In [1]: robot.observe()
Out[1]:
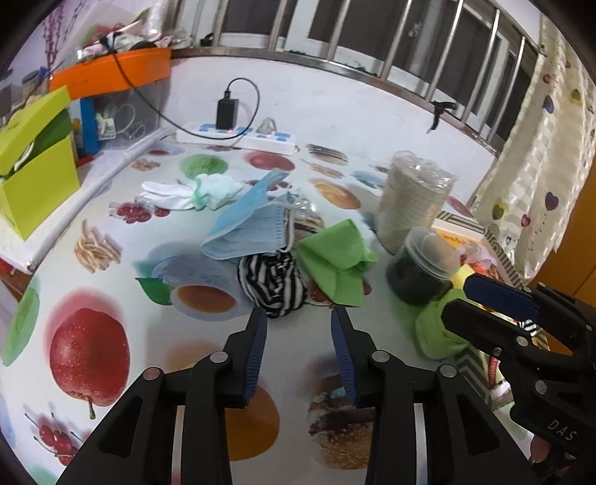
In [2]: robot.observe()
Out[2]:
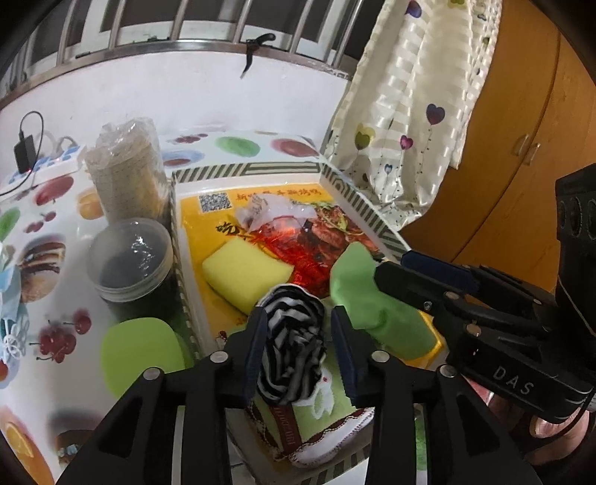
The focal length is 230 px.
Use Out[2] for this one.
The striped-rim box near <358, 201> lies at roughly 29.6 cm from the camera.
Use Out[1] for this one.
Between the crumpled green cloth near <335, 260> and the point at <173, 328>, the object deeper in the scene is the crumpled green cloth near <335, 260>.
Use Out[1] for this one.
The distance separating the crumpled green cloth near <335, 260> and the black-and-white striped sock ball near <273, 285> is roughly 6.3 cm.
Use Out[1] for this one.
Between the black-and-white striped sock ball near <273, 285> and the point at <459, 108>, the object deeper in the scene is the point at <459, 108>.
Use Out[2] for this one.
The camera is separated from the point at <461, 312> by 8.1 cm.
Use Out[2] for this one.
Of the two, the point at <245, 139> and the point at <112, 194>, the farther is the point at <245, 139>.
